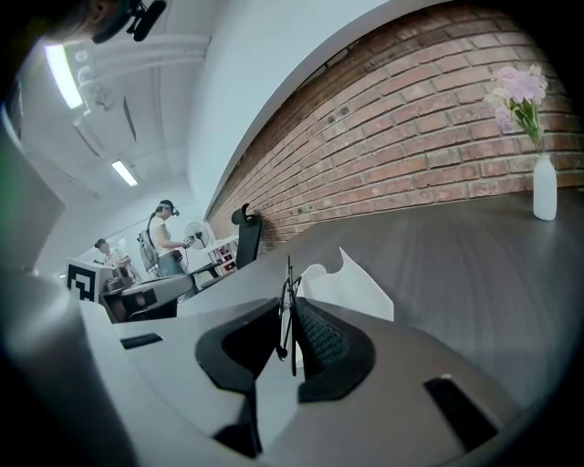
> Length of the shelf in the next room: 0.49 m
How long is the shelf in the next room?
0.49 m
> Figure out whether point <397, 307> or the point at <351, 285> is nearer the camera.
Point <397, 307> is in front.
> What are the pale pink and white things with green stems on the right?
Flowers
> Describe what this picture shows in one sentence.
A wide-angle view over a dark tabletop shows black gripper fingers near a torn-looking white piece, a white vase of flowers by a brick wall, and people in a bright room in the background.
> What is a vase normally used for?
It is used for holding and displaying flowers.
